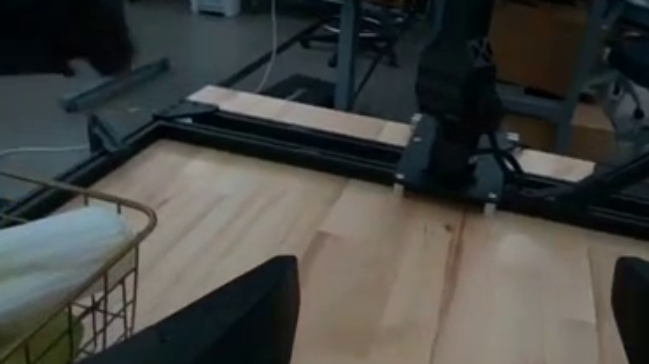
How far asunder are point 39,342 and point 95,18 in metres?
0.189

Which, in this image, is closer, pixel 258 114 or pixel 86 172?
pixel 86 172

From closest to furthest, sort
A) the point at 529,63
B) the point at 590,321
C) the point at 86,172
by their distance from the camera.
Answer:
1. the point at 590,321
2. the point at 86,172
3. the point at 529,63

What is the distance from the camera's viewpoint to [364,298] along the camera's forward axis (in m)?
0.499

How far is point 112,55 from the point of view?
0.273 metres

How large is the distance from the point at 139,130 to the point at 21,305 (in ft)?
1.367

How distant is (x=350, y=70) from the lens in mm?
2564

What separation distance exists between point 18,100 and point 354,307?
2.841 metres

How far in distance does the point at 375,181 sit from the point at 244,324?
60.1cm

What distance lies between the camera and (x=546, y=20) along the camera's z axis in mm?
2200

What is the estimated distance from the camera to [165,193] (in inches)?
25.12

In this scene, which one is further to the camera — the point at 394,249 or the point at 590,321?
the point at 394,249

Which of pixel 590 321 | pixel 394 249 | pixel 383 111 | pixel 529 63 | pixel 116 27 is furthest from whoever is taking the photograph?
pixel 383 111

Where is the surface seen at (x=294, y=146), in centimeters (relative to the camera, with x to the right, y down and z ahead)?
(-3.4, -4.4, 71.6)

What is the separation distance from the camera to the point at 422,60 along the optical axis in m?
0.603

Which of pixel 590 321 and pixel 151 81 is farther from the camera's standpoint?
pixel 151 81

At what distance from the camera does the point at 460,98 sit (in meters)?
0.583

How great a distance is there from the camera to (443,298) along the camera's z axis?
0.500m

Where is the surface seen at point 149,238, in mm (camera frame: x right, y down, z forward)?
(-162, 54, 565)

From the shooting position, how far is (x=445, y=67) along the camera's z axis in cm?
58.3

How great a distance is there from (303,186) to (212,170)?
4.27 inches

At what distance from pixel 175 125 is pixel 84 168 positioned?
0.132m

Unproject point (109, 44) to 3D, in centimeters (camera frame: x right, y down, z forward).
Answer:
(-9.4, -6.1, 27.0)
